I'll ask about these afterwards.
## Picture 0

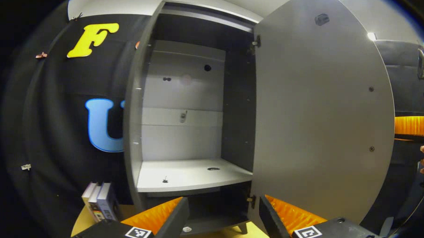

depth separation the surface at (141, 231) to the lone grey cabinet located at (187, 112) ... 571 mm
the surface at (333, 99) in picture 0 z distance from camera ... 220 mm
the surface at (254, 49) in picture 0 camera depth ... 467 mm
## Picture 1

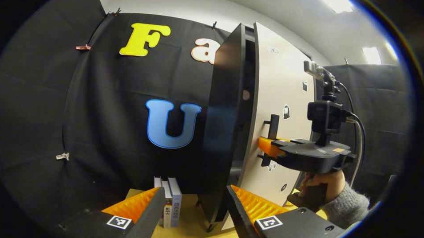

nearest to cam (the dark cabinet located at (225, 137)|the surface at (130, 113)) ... the dark cabinet located at (225, 137)
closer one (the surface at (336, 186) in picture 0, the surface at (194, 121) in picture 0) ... the surface at (336, 186) in picture 0
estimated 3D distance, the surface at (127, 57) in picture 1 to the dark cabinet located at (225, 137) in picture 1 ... 744 mm
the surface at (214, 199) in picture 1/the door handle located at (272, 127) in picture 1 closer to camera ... the door handle located at (272, 127) in picture 1
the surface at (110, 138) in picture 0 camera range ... 619 mm
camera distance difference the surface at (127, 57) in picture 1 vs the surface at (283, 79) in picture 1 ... 288 mm
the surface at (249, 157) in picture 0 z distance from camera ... 478 mm
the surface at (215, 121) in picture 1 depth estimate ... 565 mm
